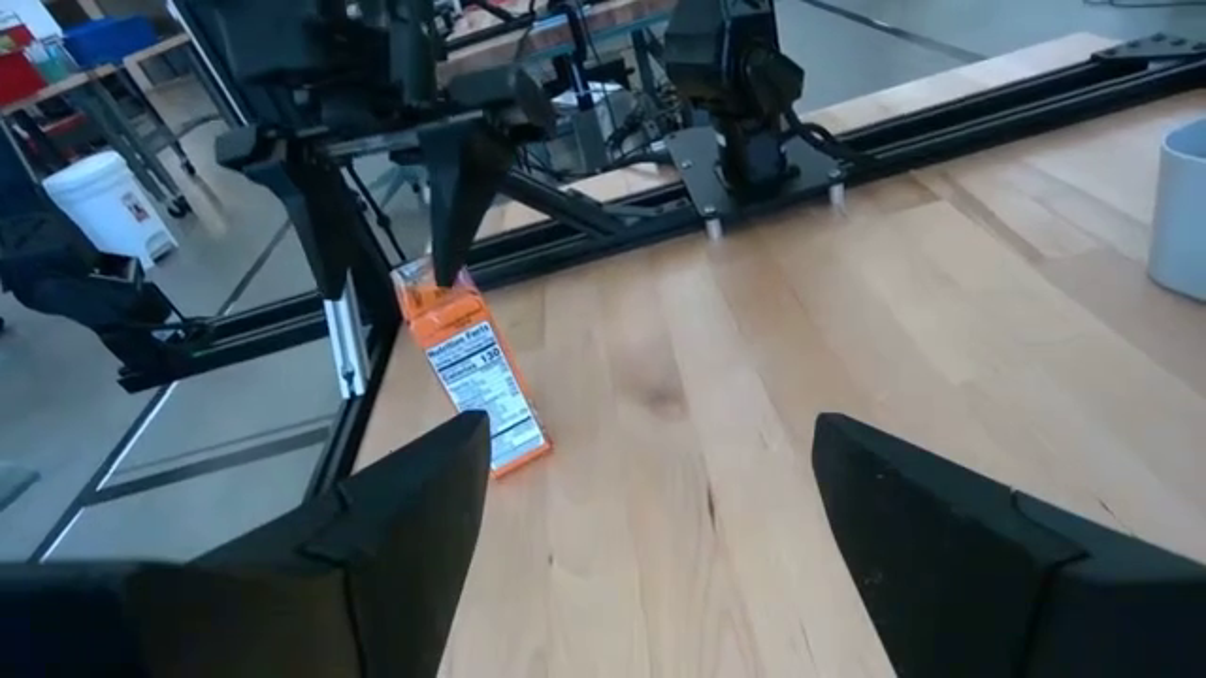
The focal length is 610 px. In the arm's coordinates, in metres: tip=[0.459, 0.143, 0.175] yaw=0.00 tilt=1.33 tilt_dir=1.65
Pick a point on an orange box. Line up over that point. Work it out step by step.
Orange box: at (449, 321)
Going straight down, the gripper lands: below the picture
Offset right in the picture ≈ -0.113 m
Offset up in the picture ≈ 0.180 m
Picture right, in the arm's axes = (cos(yaw), sin(yaw)) = (cos(0.00), sin(0.00)) = (1.000, 0.000)
Picture up, in the arm's axes = (-sin(yaw), cos(yaw)) = (0.000, 1.000)
Move = offset right · picture right + offset up · picture up = -0.113 · (1.000, 0.000) + 0.180 · (0.000, 1.000) = (-0.113, 0.180) m
Target = tip + move = (0.459, 0.143) + (-0.113, 0.180) = (0.346, 0.323) m
Length of the move = √((-0.113)² + 0.180²) = 0.213 m
Already lined up (within 0.02 m)? 0.213 ≥ 0.02, so no
